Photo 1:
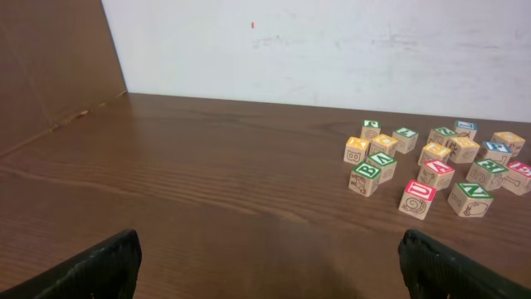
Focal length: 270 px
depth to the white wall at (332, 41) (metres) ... 0.541
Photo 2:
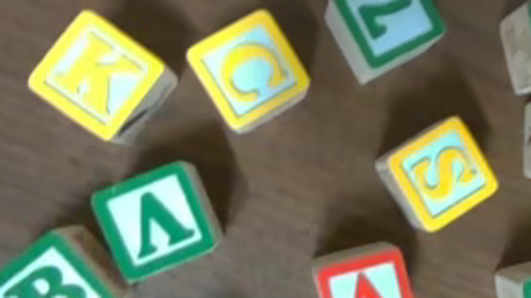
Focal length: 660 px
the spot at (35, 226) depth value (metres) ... 0.250
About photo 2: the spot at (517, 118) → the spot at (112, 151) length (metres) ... 0.151
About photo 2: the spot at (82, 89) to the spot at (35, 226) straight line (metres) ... 0.058
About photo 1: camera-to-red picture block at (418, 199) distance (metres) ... 0.312
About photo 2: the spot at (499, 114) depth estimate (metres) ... 0.247
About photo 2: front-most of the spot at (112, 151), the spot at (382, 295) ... spot at (382, 295)
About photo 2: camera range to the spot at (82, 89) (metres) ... 0.221
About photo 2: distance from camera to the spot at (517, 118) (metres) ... 0.247
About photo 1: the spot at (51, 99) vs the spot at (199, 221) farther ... spot at (51, 99)
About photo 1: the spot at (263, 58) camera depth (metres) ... 0.590
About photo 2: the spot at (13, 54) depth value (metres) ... 0.253
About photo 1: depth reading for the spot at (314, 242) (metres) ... 0.296
